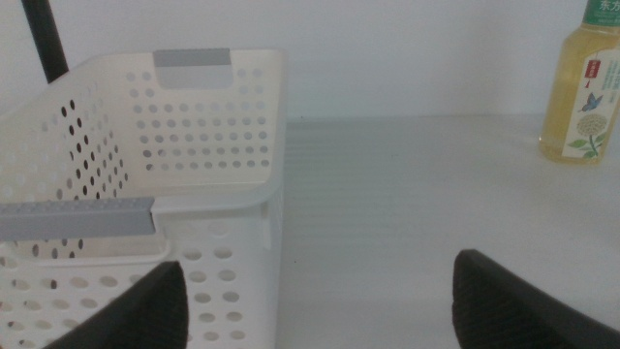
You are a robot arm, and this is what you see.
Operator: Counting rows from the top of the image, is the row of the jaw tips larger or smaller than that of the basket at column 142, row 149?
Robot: Larger.
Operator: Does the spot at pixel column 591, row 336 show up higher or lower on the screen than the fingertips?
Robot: Lower.
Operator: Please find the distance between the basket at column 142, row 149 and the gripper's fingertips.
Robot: Around 40.1 cm.
